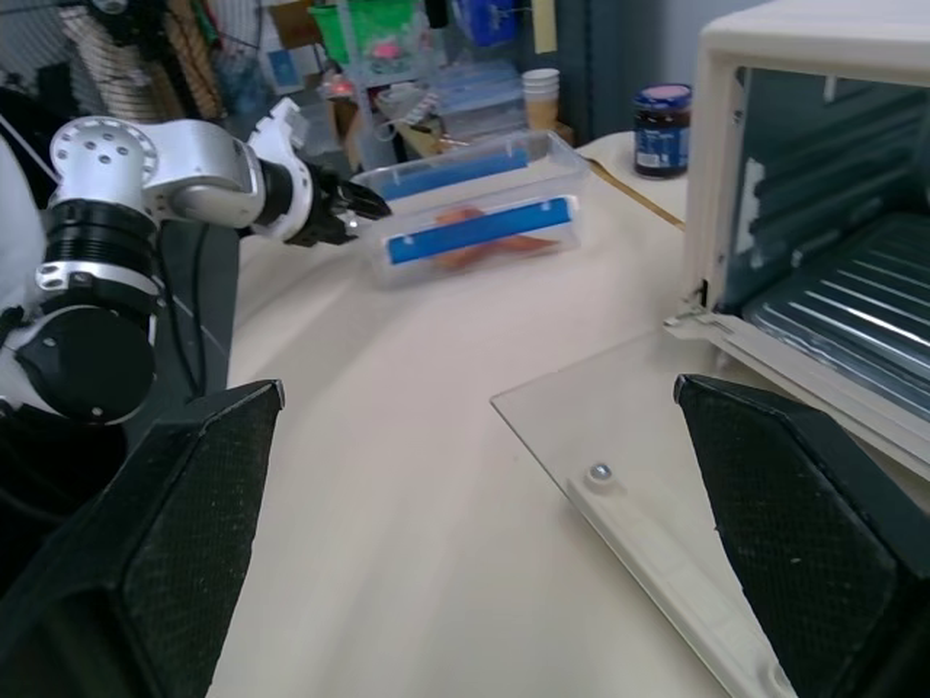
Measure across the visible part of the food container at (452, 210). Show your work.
Real size: about 19.1 cm
Edges: (356, 232), (582, 182)
Apparent size = sqrt((582 - 356)^2 + (232 - 182)^2) = 231 px
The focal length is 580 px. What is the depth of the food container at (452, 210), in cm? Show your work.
Distance from the camera = focal length * real size / apparent size = 580 * 19.1 / 231 = 48.0 cm
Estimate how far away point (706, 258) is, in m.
0.323
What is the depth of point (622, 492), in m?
0.265
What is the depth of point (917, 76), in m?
0.205
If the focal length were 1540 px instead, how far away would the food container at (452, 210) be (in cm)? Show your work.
Distance from the camera = focal length * real size / apparent size = 1540 * 19.1 / 231 = 127.3 cm
